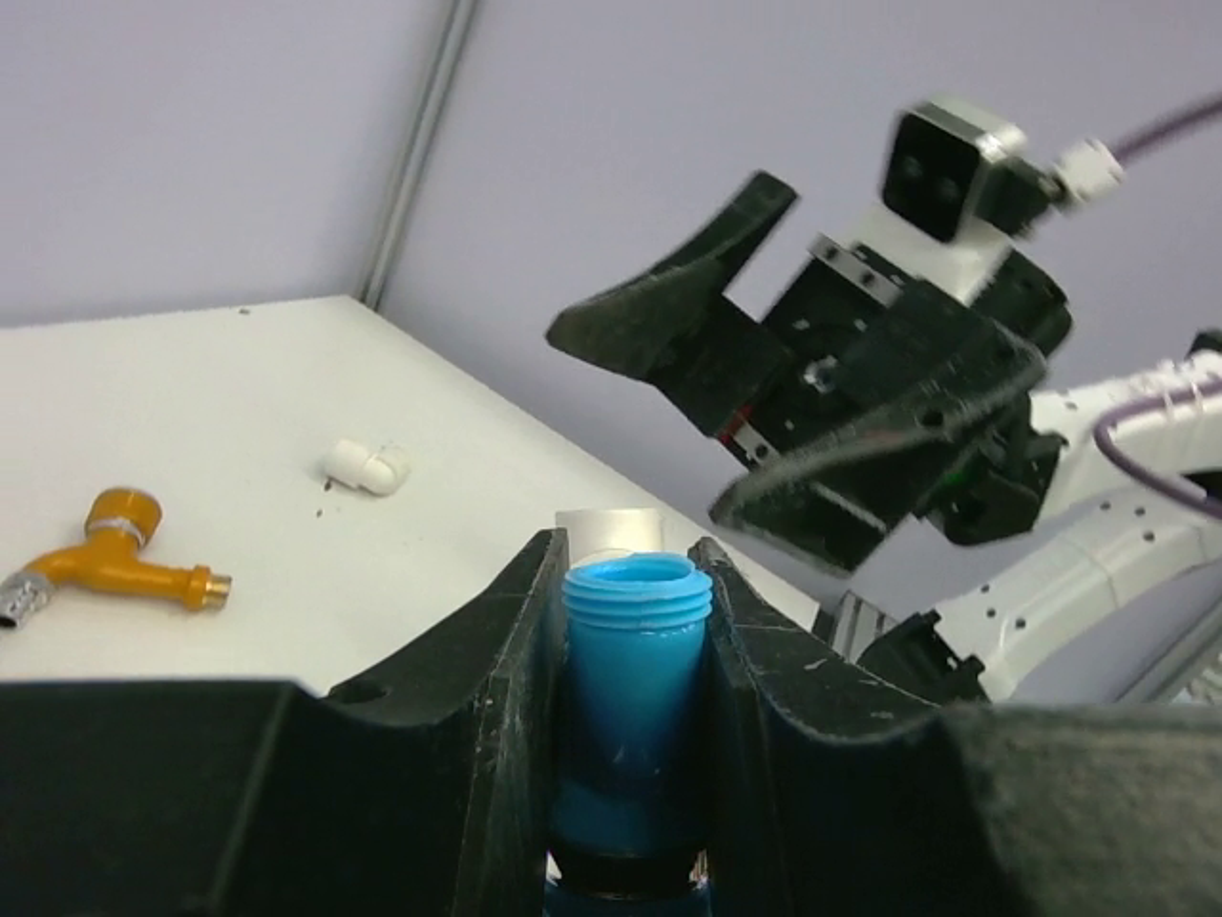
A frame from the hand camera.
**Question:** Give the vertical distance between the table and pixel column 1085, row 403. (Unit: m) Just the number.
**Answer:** 0.346

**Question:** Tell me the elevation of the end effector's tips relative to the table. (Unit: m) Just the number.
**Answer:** 0.306

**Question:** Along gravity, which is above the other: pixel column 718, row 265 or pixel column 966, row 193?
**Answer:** pixel column 966, row 193

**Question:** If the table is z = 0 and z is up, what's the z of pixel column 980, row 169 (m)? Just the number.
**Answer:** 0.410

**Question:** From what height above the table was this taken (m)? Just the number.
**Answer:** 0.383

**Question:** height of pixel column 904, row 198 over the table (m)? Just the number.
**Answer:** 0.391

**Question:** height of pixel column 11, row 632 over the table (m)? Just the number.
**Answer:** 0.000

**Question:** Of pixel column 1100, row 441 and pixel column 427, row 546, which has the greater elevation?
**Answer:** pixel column 1100, row 441

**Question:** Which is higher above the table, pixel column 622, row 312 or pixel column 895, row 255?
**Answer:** pixel column 895, row 255

